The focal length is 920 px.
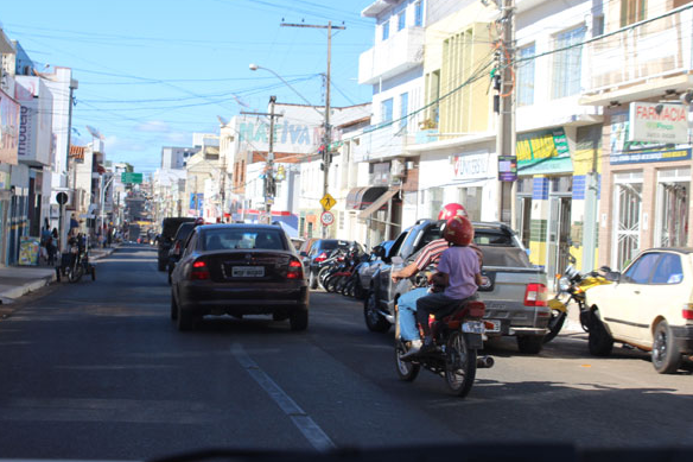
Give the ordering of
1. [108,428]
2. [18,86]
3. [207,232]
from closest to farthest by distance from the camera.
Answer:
[108,428]
[207,232]
[18,86]

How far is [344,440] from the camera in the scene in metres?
6.59

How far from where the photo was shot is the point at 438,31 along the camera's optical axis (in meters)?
34.4

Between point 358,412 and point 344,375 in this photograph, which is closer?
point 358,412

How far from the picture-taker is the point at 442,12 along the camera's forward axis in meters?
37.1

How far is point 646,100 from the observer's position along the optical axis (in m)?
20.5

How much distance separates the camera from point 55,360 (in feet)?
34.7

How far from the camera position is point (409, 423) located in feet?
24.2

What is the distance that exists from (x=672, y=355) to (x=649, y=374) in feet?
1.55

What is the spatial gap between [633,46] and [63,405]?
15961 mm

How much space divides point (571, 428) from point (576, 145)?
17594 millimetres

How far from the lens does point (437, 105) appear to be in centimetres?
3476

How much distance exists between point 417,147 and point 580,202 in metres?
12.8

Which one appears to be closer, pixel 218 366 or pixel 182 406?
pixel 182 406

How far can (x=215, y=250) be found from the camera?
1389cm

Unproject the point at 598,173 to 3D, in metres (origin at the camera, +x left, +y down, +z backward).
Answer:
(-6.28, -1.42, -22.81)

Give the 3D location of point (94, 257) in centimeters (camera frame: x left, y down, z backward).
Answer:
(1616, 167, -5900)

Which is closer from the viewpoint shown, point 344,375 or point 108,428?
point 108,428

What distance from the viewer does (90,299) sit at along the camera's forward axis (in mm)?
20667

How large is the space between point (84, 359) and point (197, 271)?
9.87 ft

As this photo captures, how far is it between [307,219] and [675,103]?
45.1 metres

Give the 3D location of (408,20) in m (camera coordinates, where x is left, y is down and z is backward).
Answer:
(-2.68, -9.02, -39.25)

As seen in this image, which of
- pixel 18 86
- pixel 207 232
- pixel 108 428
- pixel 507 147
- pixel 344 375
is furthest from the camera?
pixel 18 86
